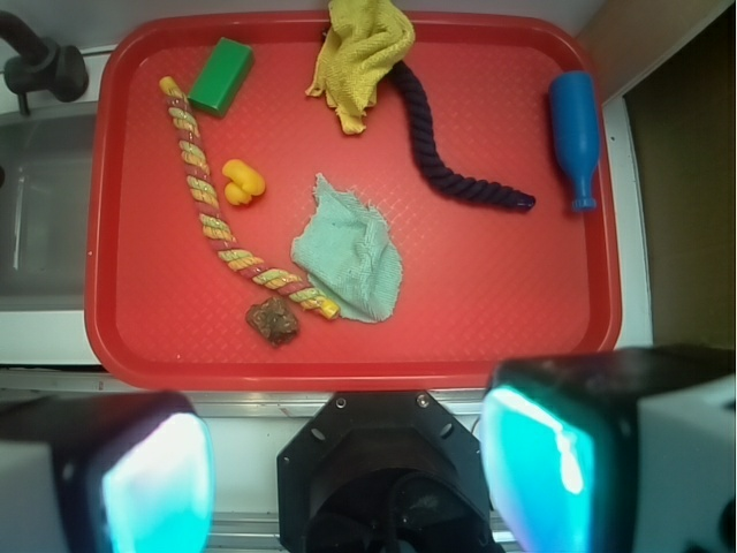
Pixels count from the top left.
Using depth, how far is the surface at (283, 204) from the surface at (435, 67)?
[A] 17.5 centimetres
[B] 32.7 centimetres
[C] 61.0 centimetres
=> A
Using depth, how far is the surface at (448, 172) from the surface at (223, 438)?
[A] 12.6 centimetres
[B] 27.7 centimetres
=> B
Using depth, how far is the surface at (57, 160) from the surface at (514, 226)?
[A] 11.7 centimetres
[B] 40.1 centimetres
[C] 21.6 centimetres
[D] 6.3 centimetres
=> B
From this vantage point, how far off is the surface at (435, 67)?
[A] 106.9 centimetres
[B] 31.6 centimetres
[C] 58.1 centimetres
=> B
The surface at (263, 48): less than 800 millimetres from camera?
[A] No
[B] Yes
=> B
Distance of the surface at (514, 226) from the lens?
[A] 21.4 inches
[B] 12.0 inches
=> B
